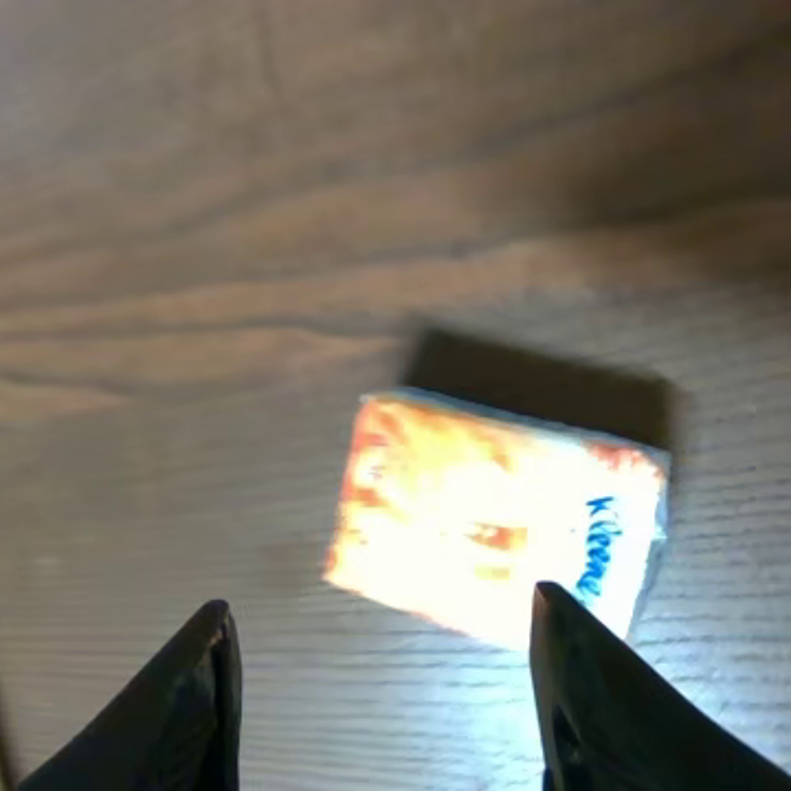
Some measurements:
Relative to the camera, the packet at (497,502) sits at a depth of 16.4 cm.
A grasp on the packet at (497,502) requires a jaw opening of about 7.2 cm.
